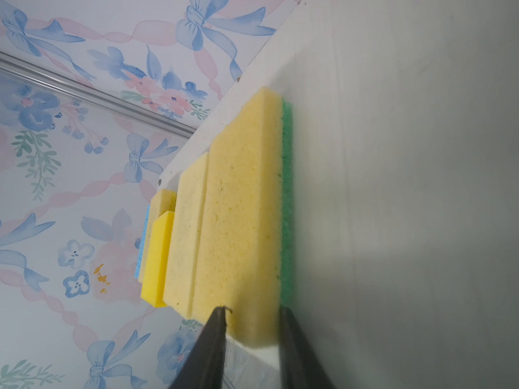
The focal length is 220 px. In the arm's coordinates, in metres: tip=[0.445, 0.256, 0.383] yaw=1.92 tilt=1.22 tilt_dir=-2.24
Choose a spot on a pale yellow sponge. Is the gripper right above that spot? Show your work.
Pale yellow sponge: at (238, 262)
Spot straight below the gripper: (248, 319)
Offset right in the image ≈ -0.003 m
Offset up in the image ≈ 0.023 m
Image right, in the arm's axes = (cos(yaw), sin(yaw)) = (cos(1.92), sin(1.92)) = (-0.342, 0.940)
Image up, in the arm's axes = (-sin(yaw), cos(yaw)) = (-0.940, -0.342)
Move = offset right × image right + offset up × image up = -0.003 × (-0.342, 0.940) + 0.023 × (-0.940, -0.342) = (-0.021, -0.011) m
Target = tip + move = (0.445, 0.256) + (-0.021, -0.011) = (0.424, 0.245) m
Distance to move = √((-0.021)² + (-0.011)²) = 0.024 m
Lined up (within 0.02 m)? 0.024 ≥ 0.02, so no
